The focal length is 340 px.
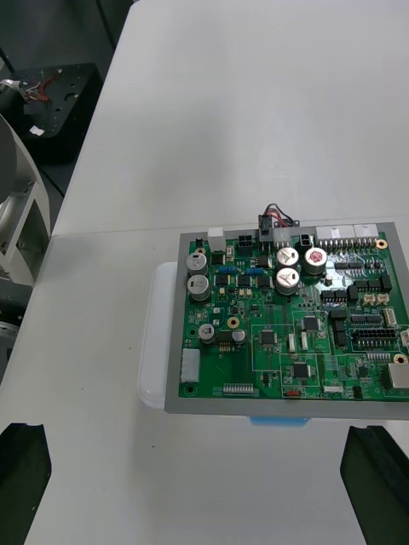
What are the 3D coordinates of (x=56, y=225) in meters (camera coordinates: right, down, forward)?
(-0.240, -0.081, 0.560)

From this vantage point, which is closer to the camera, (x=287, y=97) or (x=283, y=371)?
(x=283, y=371)

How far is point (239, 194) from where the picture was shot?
529 millimetres

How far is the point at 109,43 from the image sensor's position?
2.490m

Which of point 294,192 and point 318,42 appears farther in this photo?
point 318,42

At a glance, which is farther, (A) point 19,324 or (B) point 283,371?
(A) point 19,324

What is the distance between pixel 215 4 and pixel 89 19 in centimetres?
253.7

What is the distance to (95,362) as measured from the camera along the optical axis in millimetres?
421

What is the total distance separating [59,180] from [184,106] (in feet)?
4.319

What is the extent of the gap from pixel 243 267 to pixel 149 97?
23.06 inches

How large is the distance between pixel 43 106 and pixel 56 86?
18.5cm

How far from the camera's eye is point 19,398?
16.23 inches

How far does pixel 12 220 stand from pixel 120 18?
2.994m

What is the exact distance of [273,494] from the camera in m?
0.326

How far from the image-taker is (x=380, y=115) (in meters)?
0.575

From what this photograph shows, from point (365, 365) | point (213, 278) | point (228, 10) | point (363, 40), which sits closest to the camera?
point (365, 365)

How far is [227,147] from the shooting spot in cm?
59.2

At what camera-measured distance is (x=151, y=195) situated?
559 mm

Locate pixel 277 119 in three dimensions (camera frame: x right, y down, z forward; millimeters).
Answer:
(142, -283, 611)

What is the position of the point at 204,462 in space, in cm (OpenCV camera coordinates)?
(0.5, 19.9, 35.0)

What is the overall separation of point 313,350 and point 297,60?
0.694 metres

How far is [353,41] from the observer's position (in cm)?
70.5

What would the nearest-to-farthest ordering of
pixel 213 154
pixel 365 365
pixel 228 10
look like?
pixel 365 365 < pixel 213 154 < pixel 228 10
